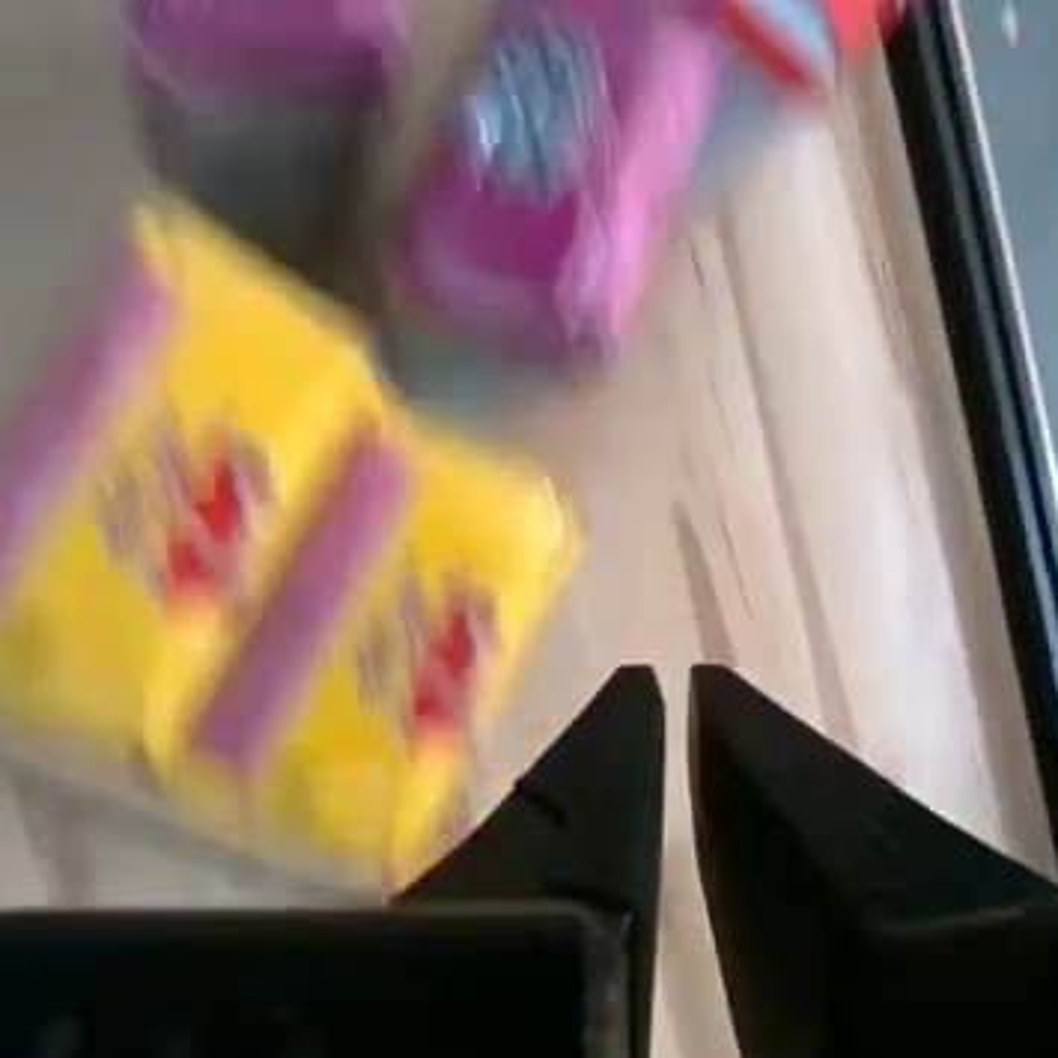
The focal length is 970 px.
Side to side, the width of the yellow cereal box at (x=73, y=597) is about 0.038 m.
In the real world, the longest dimension of the yellow cereal box at (x=73, y=597) is about 0.068 m.
From the lens, the yellow cereal box at (x=73, y=597) is about 0.127 m away.
